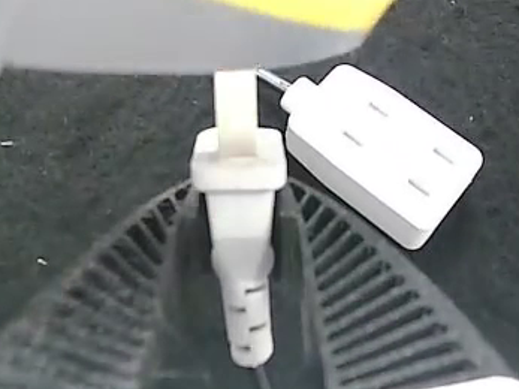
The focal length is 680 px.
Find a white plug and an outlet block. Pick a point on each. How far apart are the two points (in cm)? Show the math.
White plug: at (235, 268), depth ≈ 12.0 cm
Outlet block: at (383, 147), depth ≈ 17.9 cm
Offset in the image plane ≈ 3.8 cm
Depth offset = 17.9 - 12.0 = 5.9 cm
Total distance = √(offset in the image plane² + depth offset²) = √(3.8² + 5.9²) = 7.0 cm
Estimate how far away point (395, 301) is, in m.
0.094
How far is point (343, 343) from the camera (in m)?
0.088
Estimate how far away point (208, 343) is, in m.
0.166
